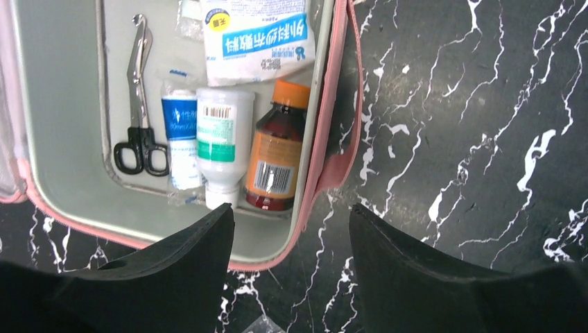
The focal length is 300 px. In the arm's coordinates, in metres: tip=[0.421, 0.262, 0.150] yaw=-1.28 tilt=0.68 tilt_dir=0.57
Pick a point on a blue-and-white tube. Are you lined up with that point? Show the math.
Blue-and-white tube: at (182, 132)
Where the gripper would land if it went straight down: (296, 181)
Offset right in the picture ≈ -0.104 m
Offset up in the picture ≈ 0.025 m
Picture right, in the arm's axes = (cos(yaw), sin(yaw)) = (cos(-1.28), sin(-1.28)) = (0.287, -0.958)
Picture up, in the arm's axes = (-sin(yaw), cos(yaw)) = (0.958, 0.287)
Move = offset right · picture right + offset up · picture up = -0.104 · (0.287, -0.958) + 0.025 · (0.958, 0.287) = (-0.006, 0.107) m
New position = tip + move = (0.421, 0.262) + (-0.006, 0.107) = (0.415, 0.369) m
Distance to move = √((-0.006)² + 0.107²) = 0.107 m
Lined up (within 0.02 m)? 0.107 ≥ 0.02, so no
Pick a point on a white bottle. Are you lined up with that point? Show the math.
White bottle: at (224, 142)
Where the gripper would land if it went straight down: (296, 181)
Offset right in the picture ≈ -0.062 m
Offset up in the picture ≈ 0.020 m
Picture right, in the arm's axes = (cos(yaw), sin(yaw)) = (cos(-1.28), sin(-1.28)) = (0.287, -0.958)
Picture up, in the arm's axes = (-sin(yaw), cos(yaw)) = (0.958, 0.287)
Move = offset right · picture right + offset up · picture up = -0.062 · (0.287, -0.958) + 0.020 · (0.958, 0.287) = (0.001, 0.065) m
New position = tip + move = (0.421, 0.262) + (0.001, 0.065) = (0.422, 0.327) m
Distance to move = √(0.001² + 0.065²) = 0.065 m
Lined up (within 0.02 m)? 0.065 ≥ 0.02, so no
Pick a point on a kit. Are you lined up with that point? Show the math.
Kit: at (336, 174)
Where the gripper would land if it went straight down: (296, 181)
Offset right in the picture ≈ 0.023 m
Offset up in the picture ≈ -0.004 m
Picture right, in the arm's axes = (cos(yaw), sin(yaw)) = (cos(-1.28), sin(-1.28)) = (0.287, -0.958)
Picture up, in the arm's axes = (-sin(yaw), cos(yaw)) = (0.958, 0.287)
Move = offset right · picture right + offset up · picture up = 0.023 · (0.287, -0.958) + (-0.004) · (0.958, 0.287) = (0.003, -0.023) m
New position = tip + move = (0.421, 0.262) + (0.003, -0.023) = (0.424, 0.239) m
Distance to move = √(0.003² + (-0.023)²) = 0.023 m
Lined up (within 0.02 m)? 0.023 ≥ 0.02, so no
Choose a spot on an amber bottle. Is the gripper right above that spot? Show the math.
Amber bottle: at (277, 148)
Where the gripper would land if it went straight down: (296, 181)
Offset right in the picture ≈ -0.020 m
Offset up in the picture ≈ 0.016 m
Picture right, in the arm's axes = (cos(yaw), sin(yaw)) = (cos(-1.28), sin(-1.28)) = (0.287, -0.958)
Picture up, in the arm's axes = (-sin(yaw), cos(yaw)) = (0.958, 0.287)
Move = offset right · picture right + offset up · picture up = -0.020 · (0.287, -0.958) + 0.016 · (0.958, 0.287) = (0.010, 0.024) m
New position = tip + move = (0.421, 0.262) + (0.010, 0.024) = (0.431, 0.286) m
Distance to move = √(0.010² + 0.024²) = 0.026 m
Lined up (within 0.02 m)? 0.026 ≥ 0.02, so no
